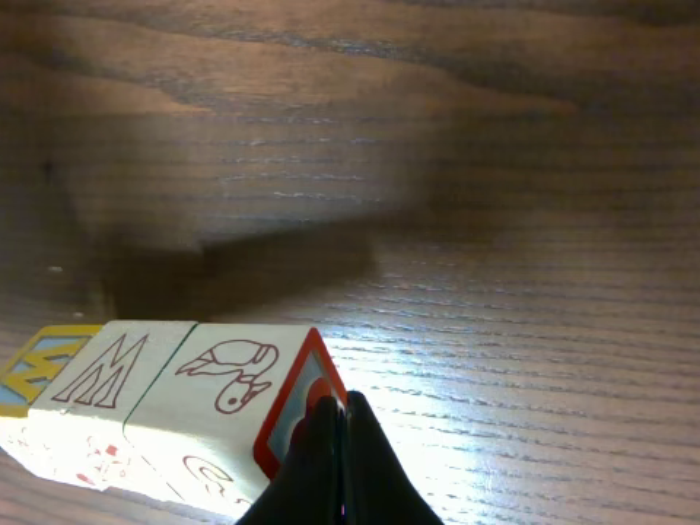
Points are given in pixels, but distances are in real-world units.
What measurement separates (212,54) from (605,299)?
13.2cm

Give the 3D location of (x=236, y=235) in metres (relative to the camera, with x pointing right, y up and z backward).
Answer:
(-0.035, 0.008, -0.146)

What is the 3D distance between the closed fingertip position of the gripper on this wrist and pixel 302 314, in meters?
0.06

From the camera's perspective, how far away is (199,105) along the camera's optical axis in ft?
0.47

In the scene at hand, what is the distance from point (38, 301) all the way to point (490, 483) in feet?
0.53

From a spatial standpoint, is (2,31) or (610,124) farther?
(2,31)

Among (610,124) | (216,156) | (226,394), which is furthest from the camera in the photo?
(216,156)

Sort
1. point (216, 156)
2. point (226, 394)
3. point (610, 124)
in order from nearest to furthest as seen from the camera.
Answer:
point (226, 394) → point (610, 124) → point (216, 156)

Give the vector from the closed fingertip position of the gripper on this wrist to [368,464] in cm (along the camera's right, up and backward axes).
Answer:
(0.7, 0.6, 2.9)

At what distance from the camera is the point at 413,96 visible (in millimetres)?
131

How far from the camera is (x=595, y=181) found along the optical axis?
0.13 m

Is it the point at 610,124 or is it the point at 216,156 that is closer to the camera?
the point at 610,124

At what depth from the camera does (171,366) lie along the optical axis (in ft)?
0.33

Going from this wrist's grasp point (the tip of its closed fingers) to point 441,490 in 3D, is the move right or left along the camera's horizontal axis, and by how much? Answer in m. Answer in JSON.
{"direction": "right", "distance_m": 0.032}

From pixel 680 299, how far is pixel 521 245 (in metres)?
0.04

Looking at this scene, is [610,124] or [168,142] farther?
[168,142]

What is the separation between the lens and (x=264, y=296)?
0.15 m

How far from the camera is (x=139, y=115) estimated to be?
14.6cm

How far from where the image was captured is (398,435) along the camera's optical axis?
145mm

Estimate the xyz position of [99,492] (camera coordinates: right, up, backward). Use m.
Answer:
(-0.093, -0.085, -0.170)

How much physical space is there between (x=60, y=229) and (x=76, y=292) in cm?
2.2

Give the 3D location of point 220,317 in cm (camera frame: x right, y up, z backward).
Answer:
(-4.2, -1.8, -15.0)

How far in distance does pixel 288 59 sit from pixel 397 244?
62 millimetres

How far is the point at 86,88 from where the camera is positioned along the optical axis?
14.8cm

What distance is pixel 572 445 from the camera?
0.14m

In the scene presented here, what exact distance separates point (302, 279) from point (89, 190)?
7.8 centimetres

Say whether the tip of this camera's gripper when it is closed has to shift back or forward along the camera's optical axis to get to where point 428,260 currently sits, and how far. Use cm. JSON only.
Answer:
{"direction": "forward", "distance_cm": 4.1}
